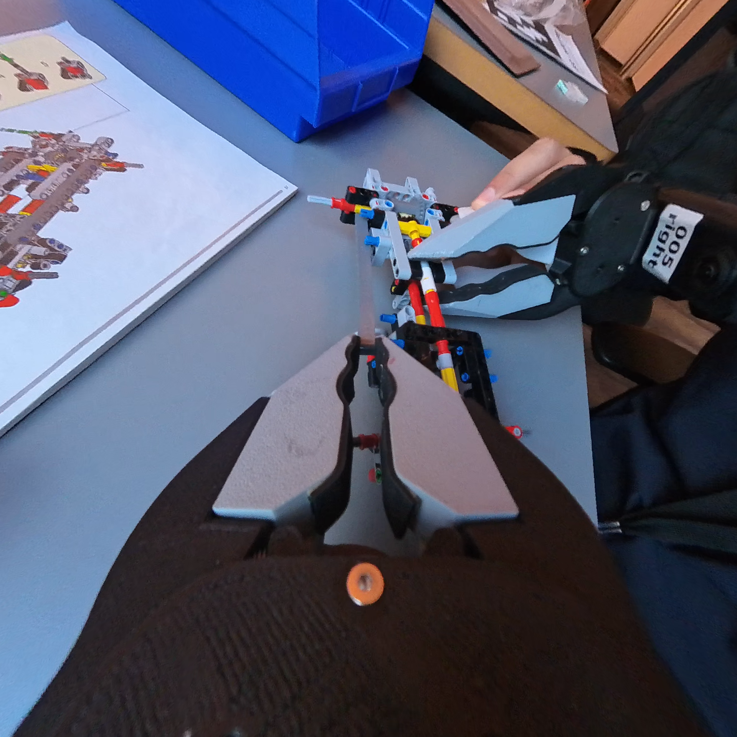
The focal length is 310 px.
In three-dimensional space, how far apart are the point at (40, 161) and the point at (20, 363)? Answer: 13.0 cm
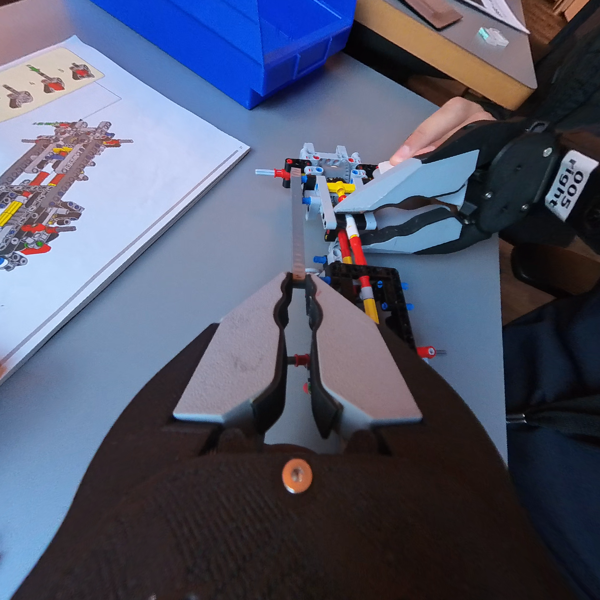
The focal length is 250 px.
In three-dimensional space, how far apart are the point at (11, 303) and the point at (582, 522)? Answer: 40.3 cm
